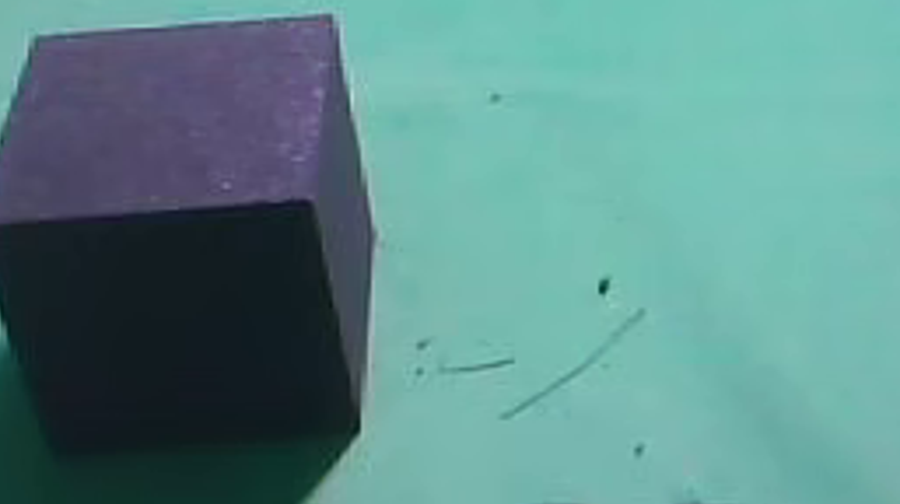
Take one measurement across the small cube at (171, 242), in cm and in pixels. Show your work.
Actual size ≈ 7.6 cm
Edge pixels: (157, 28), (186, 443)
Size in the image = √((186 - 157)² + (443 - 28)²) = 416 px
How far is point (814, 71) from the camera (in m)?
0.40
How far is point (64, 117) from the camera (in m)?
0.30
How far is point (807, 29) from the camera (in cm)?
40.9
